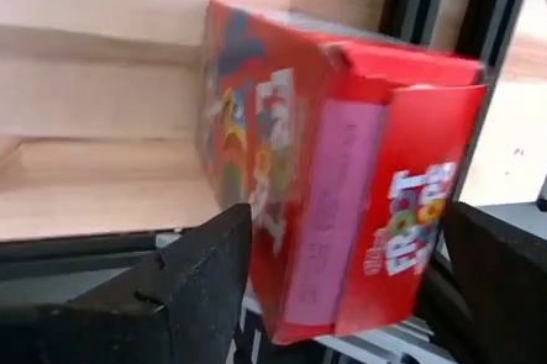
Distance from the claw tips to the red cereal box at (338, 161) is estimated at 3 centimeters.
